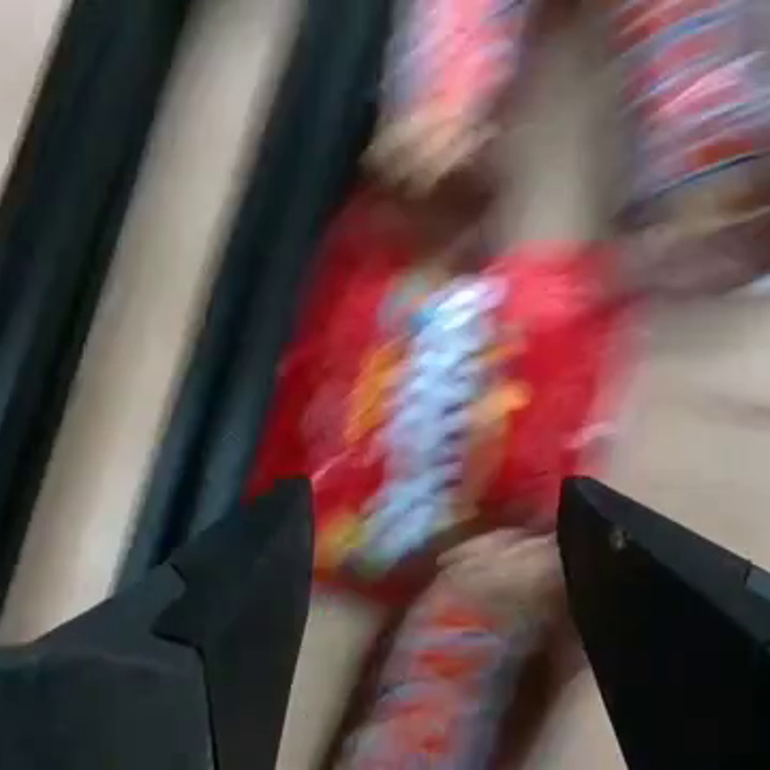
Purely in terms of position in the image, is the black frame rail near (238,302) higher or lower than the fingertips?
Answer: Higher
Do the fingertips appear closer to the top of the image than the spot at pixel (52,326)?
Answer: No
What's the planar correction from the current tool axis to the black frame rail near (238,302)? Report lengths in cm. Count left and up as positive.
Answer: [4.1, 2.2]
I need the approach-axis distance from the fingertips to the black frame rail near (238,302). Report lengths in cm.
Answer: 5.0
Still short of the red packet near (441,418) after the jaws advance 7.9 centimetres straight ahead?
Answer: No
